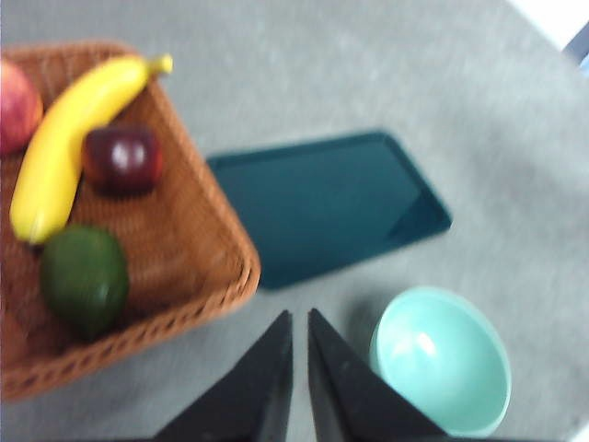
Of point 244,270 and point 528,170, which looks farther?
point 528,170

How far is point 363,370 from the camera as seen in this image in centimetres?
8.6

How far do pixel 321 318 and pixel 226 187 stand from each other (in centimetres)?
32.6

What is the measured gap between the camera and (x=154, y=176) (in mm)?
357

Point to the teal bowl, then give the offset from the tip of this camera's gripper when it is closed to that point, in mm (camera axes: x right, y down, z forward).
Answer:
[442,360], offset (127, 97, 260)

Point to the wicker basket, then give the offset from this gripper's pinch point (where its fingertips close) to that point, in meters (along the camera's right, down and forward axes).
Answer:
(207, 231), offset (-0.079, -0.021, 0.224)

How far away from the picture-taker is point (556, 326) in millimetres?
469

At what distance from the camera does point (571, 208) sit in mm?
595

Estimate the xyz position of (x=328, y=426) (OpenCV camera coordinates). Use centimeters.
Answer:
(0.6, 4.3, 8.8)

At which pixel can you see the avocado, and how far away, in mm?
(84, 277), 281 mm

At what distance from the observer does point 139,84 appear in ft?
1.22

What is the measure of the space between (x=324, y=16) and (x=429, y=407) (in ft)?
1.90

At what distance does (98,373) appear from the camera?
307 millimetres

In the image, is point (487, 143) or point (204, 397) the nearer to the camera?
point (204, 397)

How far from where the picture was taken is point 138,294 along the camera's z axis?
33.8cm

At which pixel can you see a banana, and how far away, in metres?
[64,138], 0.340 metres

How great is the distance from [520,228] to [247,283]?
1.294 ft

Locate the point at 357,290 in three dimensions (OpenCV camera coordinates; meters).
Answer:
(0.056, 0.069, 0.414)

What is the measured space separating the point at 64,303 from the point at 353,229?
277 mm

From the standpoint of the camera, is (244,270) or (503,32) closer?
(244,270)

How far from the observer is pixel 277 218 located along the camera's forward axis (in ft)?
1.39
